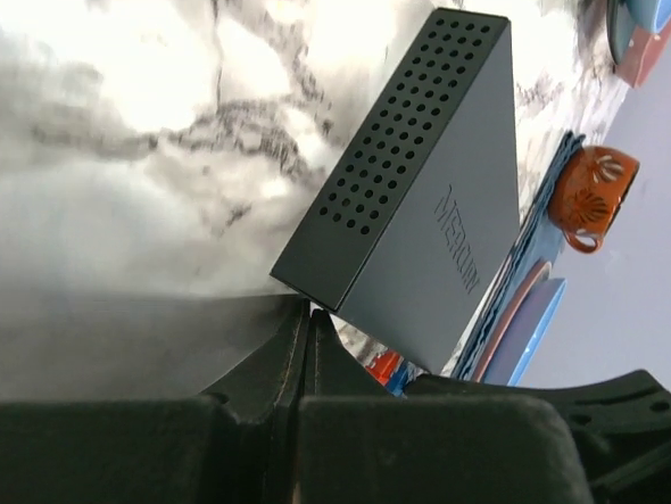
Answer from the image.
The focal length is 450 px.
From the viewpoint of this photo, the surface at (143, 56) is 8 cm away.
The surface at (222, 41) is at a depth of 9 cm.
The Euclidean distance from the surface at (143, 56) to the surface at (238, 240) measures 5 cm.
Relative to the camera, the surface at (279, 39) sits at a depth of 10 cm.
